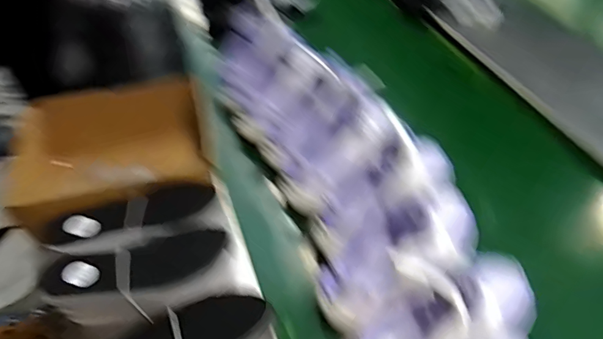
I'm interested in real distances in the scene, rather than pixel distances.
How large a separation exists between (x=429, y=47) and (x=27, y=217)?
0.88 m

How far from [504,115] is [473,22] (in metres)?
0.23

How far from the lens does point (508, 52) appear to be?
1.05 metres

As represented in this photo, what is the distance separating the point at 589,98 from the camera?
0.99 meters

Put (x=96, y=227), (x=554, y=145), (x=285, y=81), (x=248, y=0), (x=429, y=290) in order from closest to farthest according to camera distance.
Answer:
(x=429, y=290) < (x=96, y=227) < (x=285, y=81) < (x=248, y=0) < (x=554, y=145)

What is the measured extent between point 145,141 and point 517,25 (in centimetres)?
84.4

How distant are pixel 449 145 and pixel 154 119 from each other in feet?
2.19

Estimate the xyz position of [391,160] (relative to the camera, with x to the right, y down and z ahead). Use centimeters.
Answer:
(11.9, -1.3, 60.6)

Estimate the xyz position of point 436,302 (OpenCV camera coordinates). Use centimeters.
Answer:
(15.4, 15.1, 51.6)

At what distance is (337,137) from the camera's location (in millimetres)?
689

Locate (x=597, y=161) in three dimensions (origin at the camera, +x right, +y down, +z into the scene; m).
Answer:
(0.640, -0.017, 0.982)

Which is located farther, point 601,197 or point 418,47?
point 418,47

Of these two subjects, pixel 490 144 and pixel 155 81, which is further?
pixel 490 144

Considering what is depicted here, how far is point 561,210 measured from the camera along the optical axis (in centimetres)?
97.8

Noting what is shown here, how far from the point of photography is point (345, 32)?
107.6 cm

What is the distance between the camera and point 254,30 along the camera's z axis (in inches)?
33.51

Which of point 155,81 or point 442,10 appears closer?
point 155,81

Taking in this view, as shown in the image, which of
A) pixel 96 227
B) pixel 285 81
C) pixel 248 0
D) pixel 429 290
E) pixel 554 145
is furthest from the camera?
pixel 554 145

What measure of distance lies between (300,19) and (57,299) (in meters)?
0.82

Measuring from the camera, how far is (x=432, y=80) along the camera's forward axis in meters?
1.06

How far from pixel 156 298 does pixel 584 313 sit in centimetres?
82.2

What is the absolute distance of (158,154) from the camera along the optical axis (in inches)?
30.97

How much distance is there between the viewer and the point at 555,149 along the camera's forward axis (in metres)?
1.01
